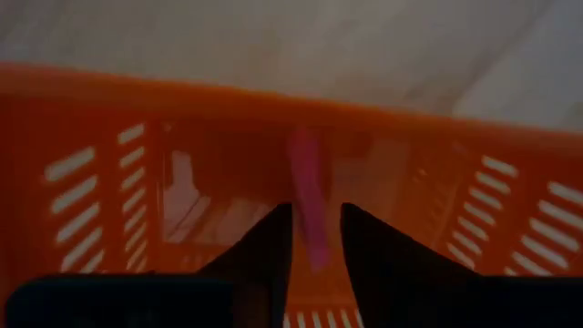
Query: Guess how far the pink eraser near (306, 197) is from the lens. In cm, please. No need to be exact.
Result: 12cm
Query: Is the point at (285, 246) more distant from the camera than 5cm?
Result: Yep
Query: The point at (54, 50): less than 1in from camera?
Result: Nope
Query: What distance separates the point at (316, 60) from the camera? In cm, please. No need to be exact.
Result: 10cm
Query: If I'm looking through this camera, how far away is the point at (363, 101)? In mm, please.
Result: 113mm
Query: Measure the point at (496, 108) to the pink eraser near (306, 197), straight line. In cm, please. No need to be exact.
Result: 9cm
